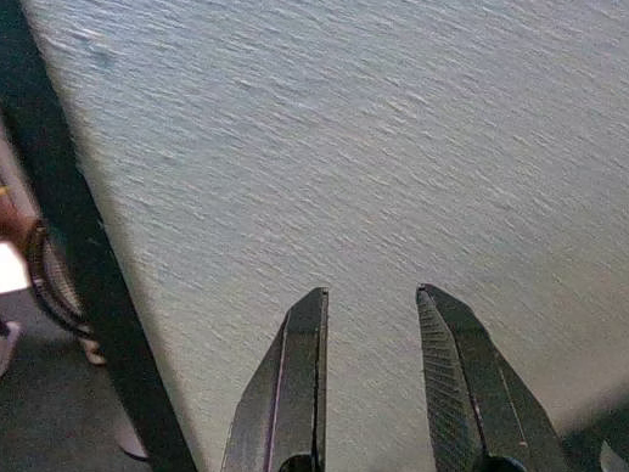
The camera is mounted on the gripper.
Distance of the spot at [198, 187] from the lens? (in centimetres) 25.1
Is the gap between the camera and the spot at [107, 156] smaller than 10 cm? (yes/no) No.
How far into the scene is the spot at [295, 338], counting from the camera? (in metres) 0.086
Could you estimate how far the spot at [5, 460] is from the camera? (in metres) 1.051
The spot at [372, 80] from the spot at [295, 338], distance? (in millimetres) 193
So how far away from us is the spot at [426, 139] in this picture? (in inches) 10.7
